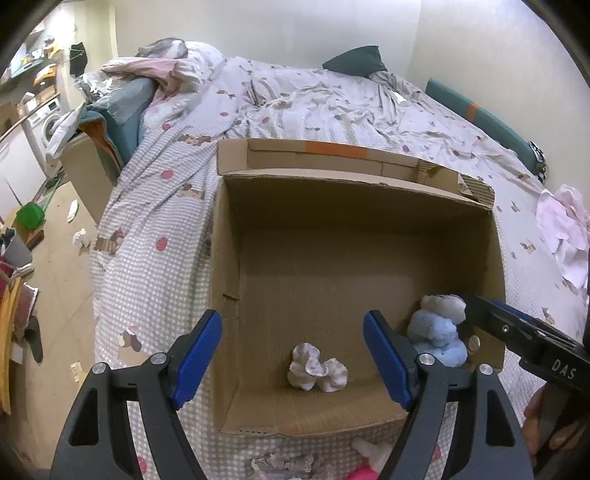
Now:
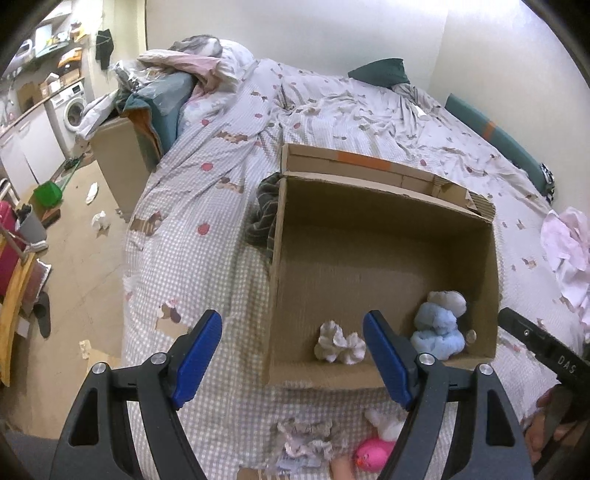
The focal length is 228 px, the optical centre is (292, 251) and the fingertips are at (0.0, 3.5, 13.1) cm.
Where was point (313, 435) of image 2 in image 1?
[293, 472]
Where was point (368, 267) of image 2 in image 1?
[346, 274]
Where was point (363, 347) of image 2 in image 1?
[343, 373]
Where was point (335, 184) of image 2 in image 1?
[287, 179]
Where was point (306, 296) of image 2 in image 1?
[272, 315]
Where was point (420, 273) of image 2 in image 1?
[410, 274]
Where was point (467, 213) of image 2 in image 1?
[461, 200]
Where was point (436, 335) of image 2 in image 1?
[433, 348]
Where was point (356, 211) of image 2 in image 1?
[322, 210]
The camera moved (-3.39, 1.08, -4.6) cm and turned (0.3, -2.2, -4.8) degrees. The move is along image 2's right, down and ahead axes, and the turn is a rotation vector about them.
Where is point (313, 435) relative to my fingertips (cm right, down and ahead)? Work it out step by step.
Same point in image 1: (293, 472)
Lens distortion: too large to triangulate
Depth by eye: about 19.0 cm
Right of the camera: about 2.4 cm
Down from the camera: about 20.4 cm
From the fingertips = (right, down, depth) - fingertips = (2.4, 20.4, 19.0) - (0.0, 3.5, 13.1) = (2.4, 16.9, 5.9) cm
Between the fingers? no
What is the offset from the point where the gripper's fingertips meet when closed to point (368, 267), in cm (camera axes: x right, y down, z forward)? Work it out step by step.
Same point in image 1: (346, 274)
Lens distortion: too large to triangulate
Depth by eye: about 29.3 cm
Right of the camera: about 10.2 cm
Down from the camera: about 2.2 cm
From the fingertips = (right, down, depth) - fingertips = (10.2, 2.2, 29.3) - (0.0, 3.5, 13.1) = (10.2, -1.3, 16.2) cm
Between the fingers? no
